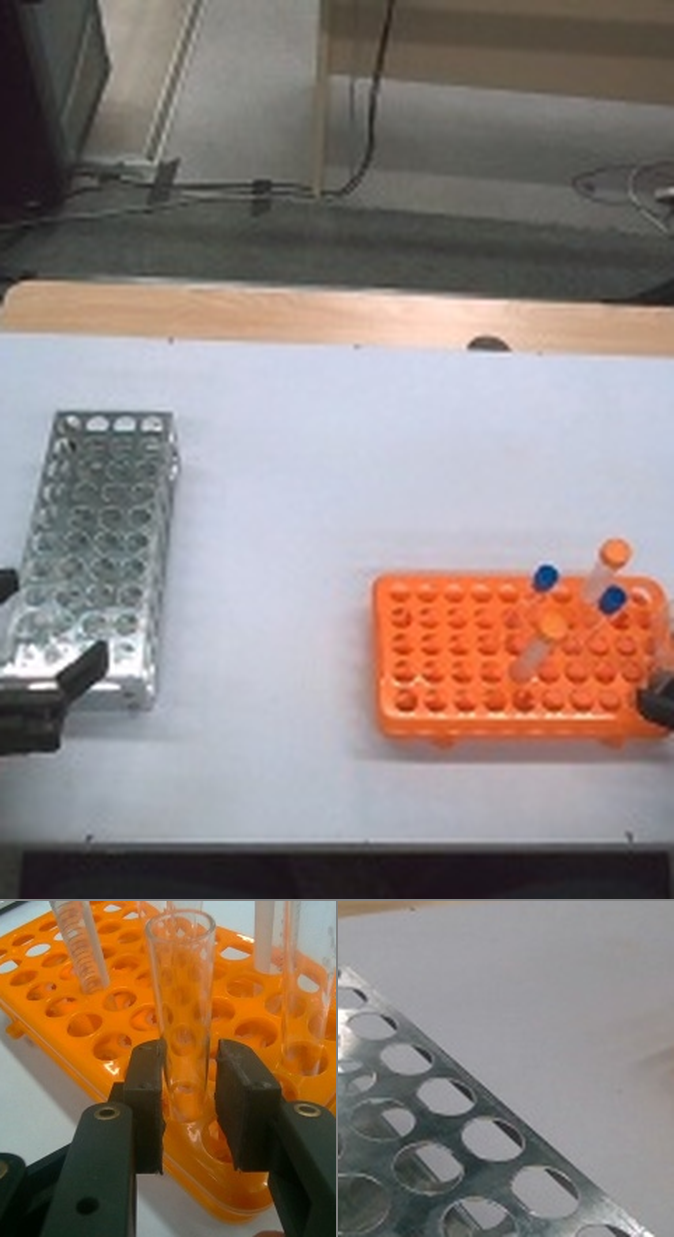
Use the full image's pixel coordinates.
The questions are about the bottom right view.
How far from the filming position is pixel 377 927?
1.505 ft

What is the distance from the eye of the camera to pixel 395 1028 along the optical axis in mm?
208

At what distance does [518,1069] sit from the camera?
0.323 m

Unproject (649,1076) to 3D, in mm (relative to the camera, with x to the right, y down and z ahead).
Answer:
(87, 5, 340)

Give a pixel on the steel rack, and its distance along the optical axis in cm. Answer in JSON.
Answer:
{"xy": [354, 1139], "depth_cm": 15.5}

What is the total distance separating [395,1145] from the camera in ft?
0.511

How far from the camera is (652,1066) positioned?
13.83 inches

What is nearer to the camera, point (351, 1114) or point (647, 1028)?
point (351, 1114)

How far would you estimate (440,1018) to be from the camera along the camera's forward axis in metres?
0.356

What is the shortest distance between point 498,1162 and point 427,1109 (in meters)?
0.030

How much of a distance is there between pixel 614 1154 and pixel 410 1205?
15.9 centimetres

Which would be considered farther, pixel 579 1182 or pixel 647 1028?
pixel 647 1028

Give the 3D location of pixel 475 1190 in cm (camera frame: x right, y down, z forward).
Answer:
(-0.8, 3.3, 14.7)

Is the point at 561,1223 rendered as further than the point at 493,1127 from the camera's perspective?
No

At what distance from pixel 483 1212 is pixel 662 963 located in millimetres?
400

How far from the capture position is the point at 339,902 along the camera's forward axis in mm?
540

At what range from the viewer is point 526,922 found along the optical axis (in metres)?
0.522

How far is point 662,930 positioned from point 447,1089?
0.447 m
